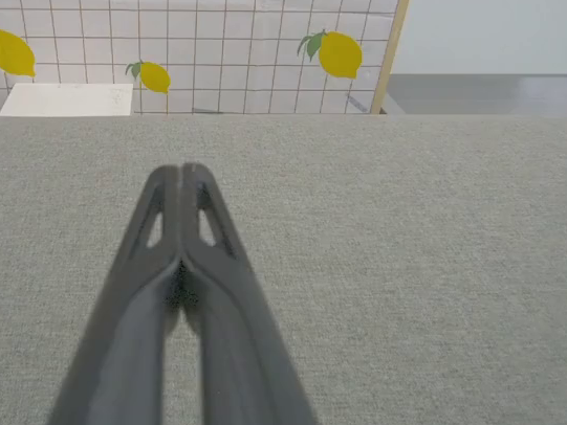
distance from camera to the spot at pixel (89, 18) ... 79.8 cm
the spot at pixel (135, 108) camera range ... 91.3 cm
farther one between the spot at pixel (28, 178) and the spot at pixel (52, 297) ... the spot at pixel (28, 178)
